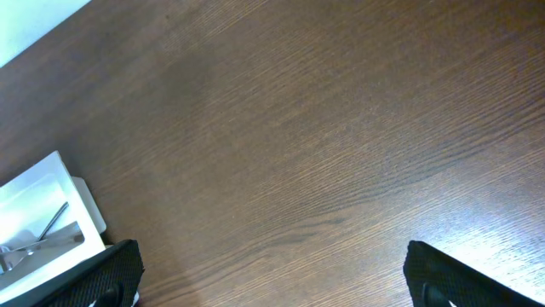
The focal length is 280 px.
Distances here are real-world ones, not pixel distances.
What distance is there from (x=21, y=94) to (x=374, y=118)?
1.618 ft

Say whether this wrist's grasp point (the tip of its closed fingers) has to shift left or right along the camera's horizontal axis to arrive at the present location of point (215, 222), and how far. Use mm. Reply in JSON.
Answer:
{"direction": "left", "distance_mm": 69}

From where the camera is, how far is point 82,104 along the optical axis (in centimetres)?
38.3

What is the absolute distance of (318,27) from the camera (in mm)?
327

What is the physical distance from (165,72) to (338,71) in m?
0.221

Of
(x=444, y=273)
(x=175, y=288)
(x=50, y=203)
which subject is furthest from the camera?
(x=50, y=203)

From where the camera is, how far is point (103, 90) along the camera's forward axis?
1.239 feet

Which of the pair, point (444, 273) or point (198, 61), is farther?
point (198, 61)

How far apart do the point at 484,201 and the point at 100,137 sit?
0.474m

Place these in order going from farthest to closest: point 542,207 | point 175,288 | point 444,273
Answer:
point 175,288
point 542,207
point 444,273

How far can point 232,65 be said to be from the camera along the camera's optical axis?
0.345m

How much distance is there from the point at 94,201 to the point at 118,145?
85 millimetres

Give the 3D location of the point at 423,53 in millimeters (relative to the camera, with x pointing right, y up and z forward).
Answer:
(171, 110, 306)

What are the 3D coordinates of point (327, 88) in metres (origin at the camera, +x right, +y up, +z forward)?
(0.067, 0.075, 0.324)

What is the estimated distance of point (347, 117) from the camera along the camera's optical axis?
0.319 metres

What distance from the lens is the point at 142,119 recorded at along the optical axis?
366mm

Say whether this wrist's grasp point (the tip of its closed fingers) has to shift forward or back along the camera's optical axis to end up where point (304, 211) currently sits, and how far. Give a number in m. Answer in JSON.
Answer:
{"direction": "forward", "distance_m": 0.232}

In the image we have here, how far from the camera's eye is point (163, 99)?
36.1cm

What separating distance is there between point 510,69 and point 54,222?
59.6 cm

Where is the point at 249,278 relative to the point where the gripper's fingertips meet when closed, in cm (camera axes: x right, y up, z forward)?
(-2.5, -11.9, 24.2)

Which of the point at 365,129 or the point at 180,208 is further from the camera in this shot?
the point at 180,208

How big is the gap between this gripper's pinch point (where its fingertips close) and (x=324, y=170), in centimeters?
23.7

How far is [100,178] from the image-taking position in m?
0.376

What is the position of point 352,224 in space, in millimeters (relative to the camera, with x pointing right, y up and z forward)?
(94, -83, 316)

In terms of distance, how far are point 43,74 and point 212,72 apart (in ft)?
0.853

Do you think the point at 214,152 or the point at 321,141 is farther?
the point at 214,152

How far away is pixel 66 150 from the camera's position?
38.6cm
